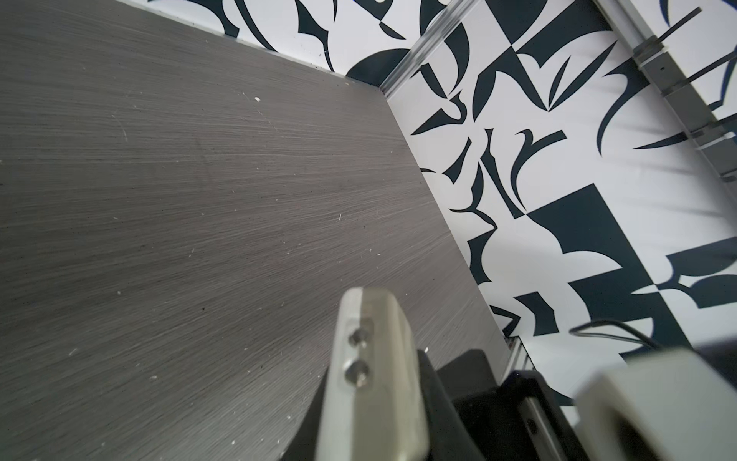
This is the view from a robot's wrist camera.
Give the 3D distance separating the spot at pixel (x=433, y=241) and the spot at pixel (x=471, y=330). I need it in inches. 7.4
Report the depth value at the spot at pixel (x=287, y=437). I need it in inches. 9.8
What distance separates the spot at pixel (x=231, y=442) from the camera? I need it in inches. 8.7
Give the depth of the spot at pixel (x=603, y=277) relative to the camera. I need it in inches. 20.9
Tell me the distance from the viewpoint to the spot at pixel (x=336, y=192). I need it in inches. 17.1
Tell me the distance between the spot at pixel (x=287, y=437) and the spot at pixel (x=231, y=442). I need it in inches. 2.0
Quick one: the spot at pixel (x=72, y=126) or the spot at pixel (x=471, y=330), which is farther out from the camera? spot at pixel (x=471, y=330)
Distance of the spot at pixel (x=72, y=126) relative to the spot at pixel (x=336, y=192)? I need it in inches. 11.5
